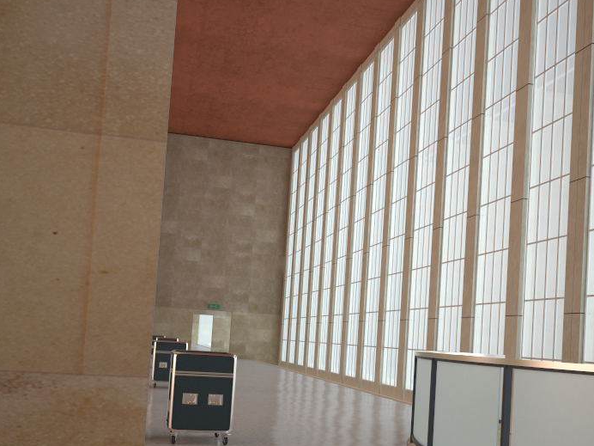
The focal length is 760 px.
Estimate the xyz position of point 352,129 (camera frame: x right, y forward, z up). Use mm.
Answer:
(3227, 44531, 5370)

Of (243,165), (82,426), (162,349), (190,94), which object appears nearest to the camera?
(82,426)

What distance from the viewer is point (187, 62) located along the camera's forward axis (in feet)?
149

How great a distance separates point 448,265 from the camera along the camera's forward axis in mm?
28019

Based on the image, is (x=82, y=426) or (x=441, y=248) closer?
(x=82, y=426)

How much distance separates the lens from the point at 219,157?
62049 mm

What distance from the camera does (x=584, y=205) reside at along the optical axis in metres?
19.1

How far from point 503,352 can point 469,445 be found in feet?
42.4

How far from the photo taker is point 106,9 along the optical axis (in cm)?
699

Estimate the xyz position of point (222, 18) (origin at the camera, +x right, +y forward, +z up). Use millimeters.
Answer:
(-3590, 38928, 9966)

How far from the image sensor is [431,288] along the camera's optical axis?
29.1 metres

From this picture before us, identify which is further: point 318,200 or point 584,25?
point 318,200

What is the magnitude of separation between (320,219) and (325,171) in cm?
316

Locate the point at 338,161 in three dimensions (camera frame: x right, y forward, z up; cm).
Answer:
(254, 4648, 366)

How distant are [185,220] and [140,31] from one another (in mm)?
54380

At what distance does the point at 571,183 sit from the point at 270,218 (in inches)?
1706

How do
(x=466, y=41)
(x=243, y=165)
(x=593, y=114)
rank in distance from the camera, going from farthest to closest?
(x=243, y=165) > (x=466, y=41) > (x=593, y=114)

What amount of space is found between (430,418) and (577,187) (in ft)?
33.4

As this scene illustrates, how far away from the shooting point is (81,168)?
6.76 metres

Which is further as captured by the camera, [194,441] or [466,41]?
[466,41]

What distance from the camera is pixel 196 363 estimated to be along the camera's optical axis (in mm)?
12701

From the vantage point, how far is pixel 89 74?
6.88m

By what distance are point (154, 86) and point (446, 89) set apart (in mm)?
24202
